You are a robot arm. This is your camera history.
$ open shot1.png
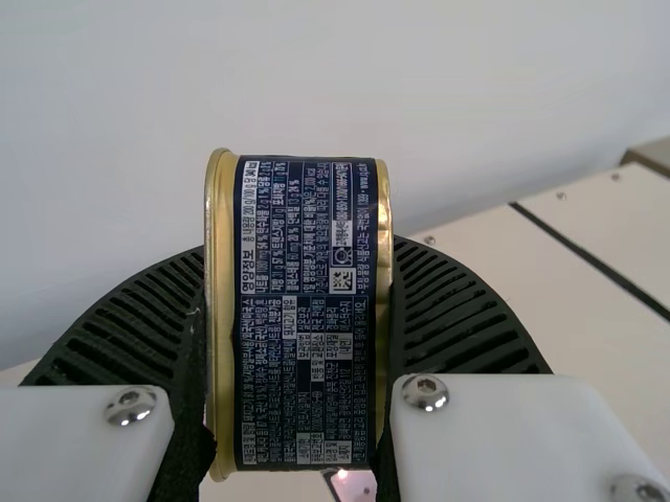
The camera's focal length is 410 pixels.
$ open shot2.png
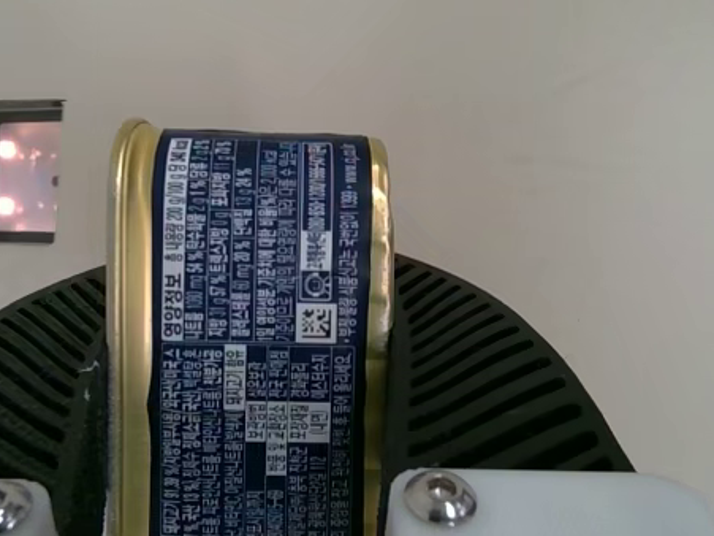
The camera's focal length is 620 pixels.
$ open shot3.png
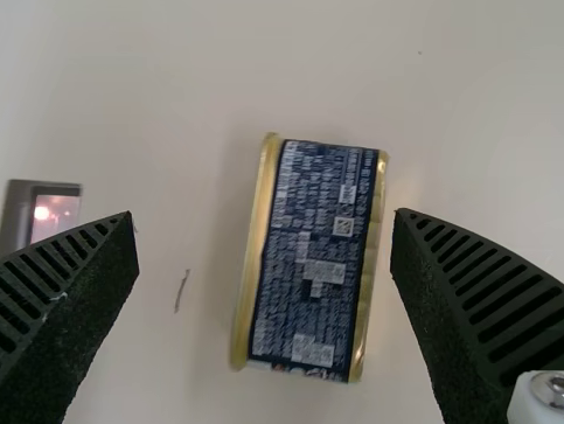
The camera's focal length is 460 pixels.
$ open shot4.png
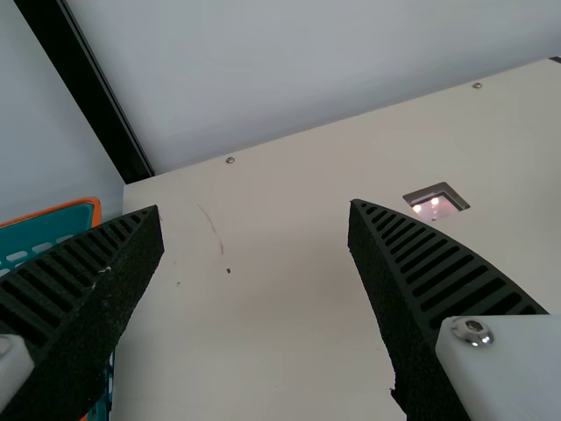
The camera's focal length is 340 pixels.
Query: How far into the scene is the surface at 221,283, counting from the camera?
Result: 378 mm
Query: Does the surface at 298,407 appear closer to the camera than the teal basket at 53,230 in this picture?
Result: Yes
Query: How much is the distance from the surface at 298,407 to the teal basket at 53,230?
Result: 374 mm
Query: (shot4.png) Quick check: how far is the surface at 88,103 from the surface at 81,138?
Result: 88 mm
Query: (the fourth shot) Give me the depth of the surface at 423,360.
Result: 74 mm
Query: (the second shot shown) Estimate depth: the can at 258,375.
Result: 104 mm
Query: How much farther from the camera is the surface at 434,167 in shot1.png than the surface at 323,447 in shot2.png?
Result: 416 mm
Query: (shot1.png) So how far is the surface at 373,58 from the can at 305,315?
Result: 348 mm
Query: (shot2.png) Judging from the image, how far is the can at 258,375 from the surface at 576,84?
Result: 193 mm
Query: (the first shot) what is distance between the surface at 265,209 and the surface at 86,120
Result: 282 mm
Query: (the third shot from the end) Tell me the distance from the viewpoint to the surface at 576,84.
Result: 243 mm
